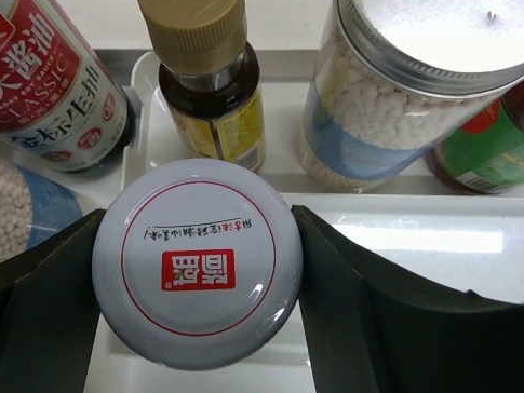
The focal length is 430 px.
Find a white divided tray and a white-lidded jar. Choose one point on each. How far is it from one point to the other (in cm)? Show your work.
White divided tray: at (489, 245), depth ~ 22.6 cm
White-lidded jar: at (197, 253), depth ~ 11.0 cm
Gap across the image ~ 15.4 cm
Depth gap = 22.6 - 11.0 = 11.6 cm
Total distance = sqrt(gap across the image**2 + depth gap**2) = sqrt(15.4**2 + 11.6**2) = 19.3 cm
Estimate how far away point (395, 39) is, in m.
0.103
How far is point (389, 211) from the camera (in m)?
0.236
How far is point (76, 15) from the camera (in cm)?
29.6
